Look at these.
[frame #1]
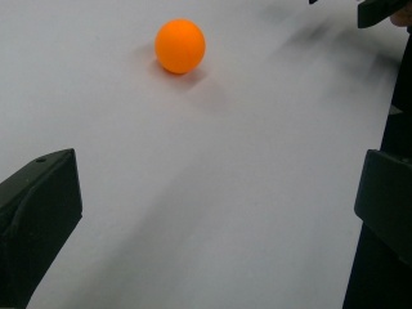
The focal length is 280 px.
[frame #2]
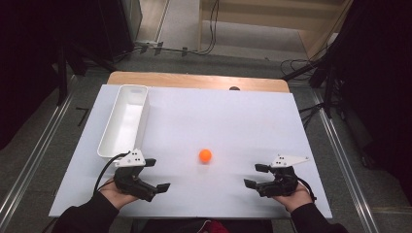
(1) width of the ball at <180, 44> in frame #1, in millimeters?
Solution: Roughly 39 mm.
